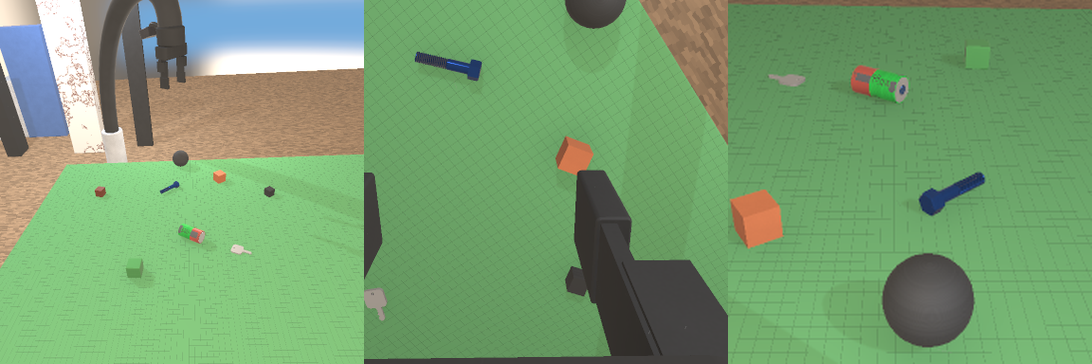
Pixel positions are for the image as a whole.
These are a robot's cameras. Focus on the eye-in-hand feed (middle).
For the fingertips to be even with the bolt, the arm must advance 11.8 inches.
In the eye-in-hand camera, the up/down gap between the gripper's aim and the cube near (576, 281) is 10.4 inches down.
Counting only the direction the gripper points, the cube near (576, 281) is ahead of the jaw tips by 11.4 inches.
